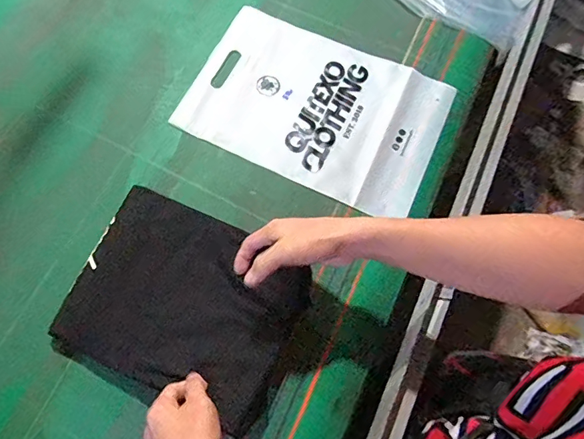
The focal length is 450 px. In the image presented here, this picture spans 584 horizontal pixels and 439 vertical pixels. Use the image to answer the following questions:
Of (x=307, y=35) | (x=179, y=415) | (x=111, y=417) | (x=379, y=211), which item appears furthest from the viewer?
(x=307, y=35)

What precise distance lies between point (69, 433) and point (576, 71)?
7.136 ft

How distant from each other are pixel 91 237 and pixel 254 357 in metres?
0.276

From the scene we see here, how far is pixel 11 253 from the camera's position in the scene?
57.2cm

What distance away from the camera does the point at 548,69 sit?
1905 mm

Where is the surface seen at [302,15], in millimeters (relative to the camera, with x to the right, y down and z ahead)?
(15, -339, 746)

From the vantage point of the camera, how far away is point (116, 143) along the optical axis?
2.077 feet

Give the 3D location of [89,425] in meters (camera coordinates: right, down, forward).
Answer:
(-0.242, 0.245, 0.511)

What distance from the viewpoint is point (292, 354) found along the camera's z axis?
0.556 m

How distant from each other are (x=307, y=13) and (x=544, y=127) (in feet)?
4.603

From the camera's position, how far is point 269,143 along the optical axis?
0.656 m

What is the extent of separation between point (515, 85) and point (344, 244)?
451mm

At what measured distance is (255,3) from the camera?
0.753 metres

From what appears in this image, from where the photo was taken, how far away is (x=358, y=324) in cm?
58.2

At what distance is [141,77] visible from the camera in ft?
2.234

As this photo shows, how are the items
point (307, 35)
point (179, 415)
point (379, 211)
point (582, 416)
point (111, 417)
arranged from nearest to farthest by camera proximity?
point (582, 416)
point (179, 415)
point (111, 417)
point (379, 211)
point (307, 35)

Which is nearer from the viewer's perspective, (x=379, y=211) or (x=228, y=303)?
(x=228, y=303)

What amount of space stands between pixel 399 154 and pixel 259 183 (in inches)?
8.17

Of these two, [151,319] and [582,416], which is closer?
[582,416]

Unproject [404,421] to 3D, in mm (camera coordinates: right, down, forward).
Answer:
(136, 250, 573)

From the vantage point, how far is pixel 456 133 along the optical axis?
0.705 metres

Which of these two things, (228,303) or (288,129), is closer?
(228,303)

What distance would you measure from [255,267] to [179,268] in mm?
136
